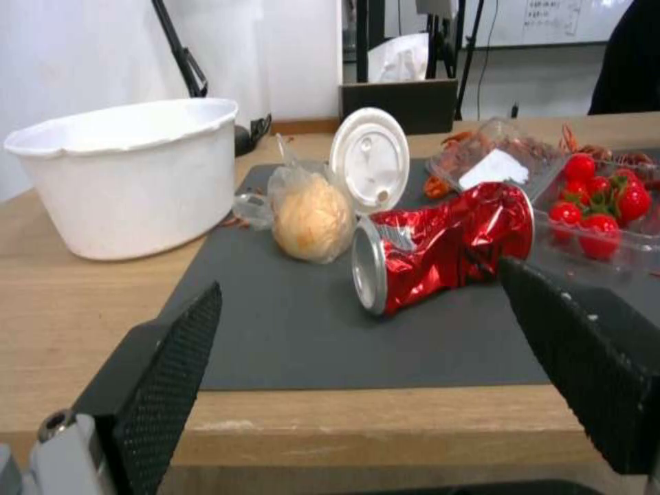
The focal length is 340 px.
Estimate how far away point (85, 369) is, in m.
0.233
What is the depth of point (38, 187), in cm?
31.0
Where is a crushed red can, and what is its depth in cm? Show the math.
Position in the image: (416, 253)
Opposite edges: (352, 272), (533, 221)
Size in pixels = sqrt((533 - 352)**2 + (272 - 221)**2) = 188 px
Real size ~ 14.0 cm
Distance = focal length * real size / size in pixels = 340 * 14.0 / 188 = 25.3 cm
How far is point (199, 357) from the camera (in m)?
0.103
